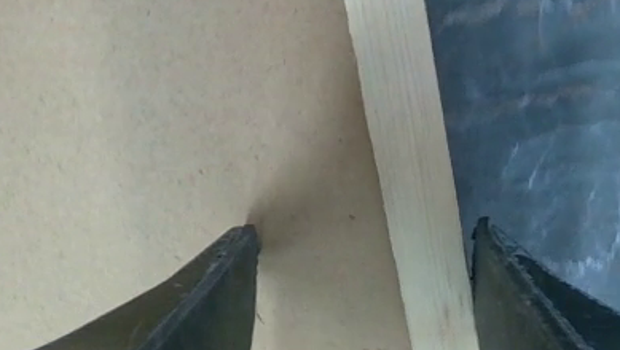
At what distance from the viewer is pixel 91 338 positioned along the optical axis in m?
0.088

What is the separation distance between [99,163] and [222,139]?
0.030m

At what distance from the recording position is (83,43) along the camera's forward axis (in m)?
0.158

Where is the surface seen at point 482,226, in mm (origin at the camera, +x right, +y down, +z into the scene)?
(35, 10, 137)

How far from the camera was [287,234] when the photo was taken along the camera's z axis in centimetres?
16.5

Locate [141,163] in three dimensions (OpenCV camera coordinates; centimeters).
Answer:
(-3.9, -0.3, 16.5)

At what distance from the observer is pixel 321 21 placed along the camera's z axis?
0.492 ft

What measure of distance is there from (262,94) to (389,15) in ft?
0.111

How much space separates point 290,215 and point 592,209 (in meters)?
0.070

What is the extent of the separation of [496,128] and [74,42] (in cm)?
9.6

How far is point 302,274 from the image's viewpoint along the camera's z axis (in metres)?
0.168

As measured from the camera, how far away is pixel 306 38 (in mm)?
152

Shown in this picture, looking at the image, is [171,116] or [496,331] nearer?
[496,331]

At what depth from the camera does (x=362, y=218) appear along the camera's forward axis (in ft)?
0.532

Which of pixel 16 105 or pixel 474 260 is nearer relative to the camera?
pixel 474 260

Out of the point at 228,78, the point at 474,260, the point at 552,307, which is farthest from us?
the point at 228,78

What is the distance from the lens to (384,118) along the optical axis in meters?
0.150

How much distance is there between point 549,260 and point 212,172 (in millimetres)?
81

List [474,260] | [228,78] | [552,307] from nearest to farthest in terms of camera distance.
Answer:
1. [552,307]
2. [474,260]
3. [228,78]

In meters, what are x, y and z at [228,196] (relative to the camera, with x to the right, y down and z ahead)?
(-0.019, 0.005, 0.165)

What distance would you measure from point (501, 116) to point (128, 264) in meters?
0.097

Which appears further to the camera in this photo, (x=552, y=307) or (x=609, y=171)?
(x=609, y=171)

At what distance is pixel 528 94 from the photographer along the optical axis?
14.7 cm
